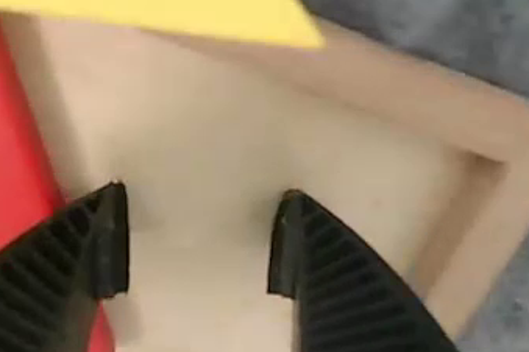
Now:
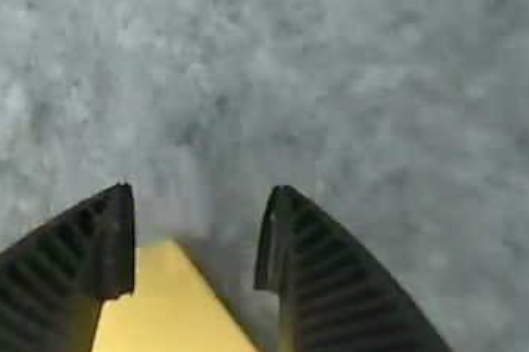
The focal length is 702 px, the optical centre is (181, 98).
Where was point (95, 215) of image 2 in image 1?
on the gripper
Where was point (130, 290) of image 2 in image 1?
on the gripper
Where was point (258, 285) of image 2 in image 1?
on the gripper
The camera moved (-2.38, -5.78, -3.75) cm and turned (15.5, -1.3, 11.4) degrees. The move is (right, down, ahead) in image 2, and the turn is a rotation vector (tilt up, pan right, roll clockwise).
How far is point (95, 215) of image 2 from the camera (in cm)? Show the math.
Match in image 1: it moves with the camera, so can't triangulate
Depth: about 11.5 cm
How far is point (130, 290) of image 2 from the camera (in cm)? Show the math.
Match in image 1: it moves with the camera, so can't triangulate
Depth: about 12.0 cm
